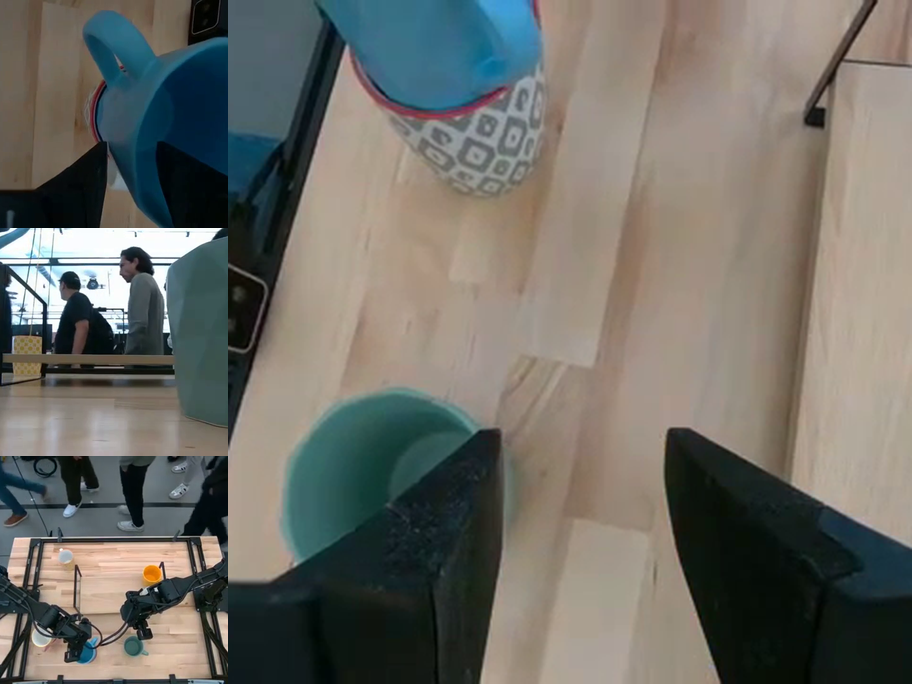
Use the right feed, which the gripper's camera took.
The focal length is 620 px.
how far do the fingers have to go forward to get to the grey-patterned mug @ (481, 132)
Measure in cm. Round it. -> 19
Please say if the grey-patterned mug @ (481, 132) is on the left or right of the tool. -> left
